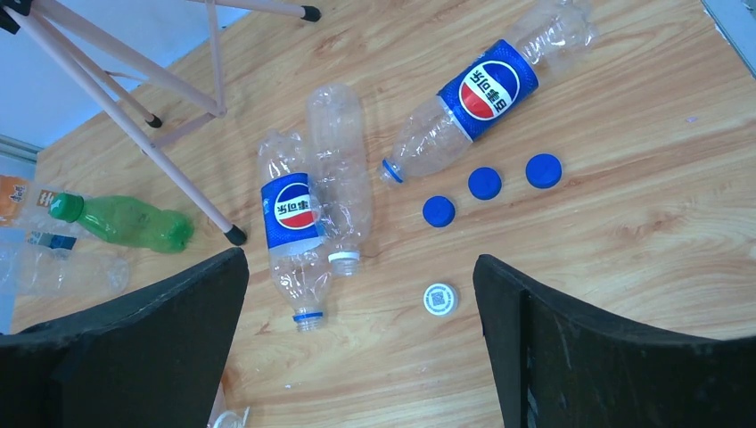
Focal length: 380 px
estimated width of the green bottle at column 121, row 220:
6 cm
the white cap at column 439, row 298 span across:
3 cm
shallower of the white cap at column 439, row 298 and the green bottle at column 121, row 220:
The white cap
